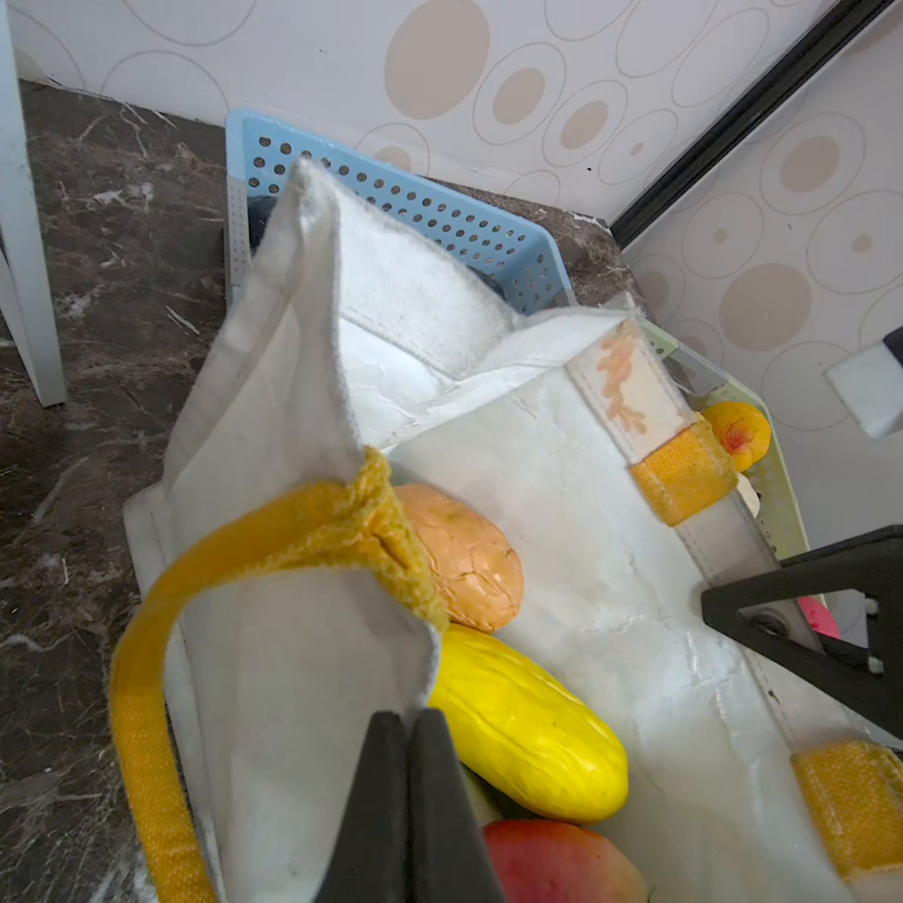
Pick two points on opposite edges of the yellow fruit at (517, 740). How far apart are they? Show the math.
Actual size: about 5.2 cm
Edge pixels: (488, 781), (559, 684)
Size in the image = sqrt((559 - 488)^2 + (781 - 684)^2) = 120 px
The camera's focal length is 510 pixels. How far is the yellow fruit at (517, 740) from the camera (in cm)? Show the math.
Distance = focal length * actual size / size in the image = 510 * 5.2 / 120 = 22.1 cm
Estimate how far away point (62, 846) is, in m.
0.22
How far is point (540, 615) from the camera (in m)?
0.27
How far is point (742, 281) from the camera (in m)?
0.69
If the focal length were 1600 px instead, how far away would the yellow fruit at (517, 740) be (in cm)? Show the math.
Distance = focal length * actual size / size in the image = 1600 * 5.2 / 120 = 69.3 cm
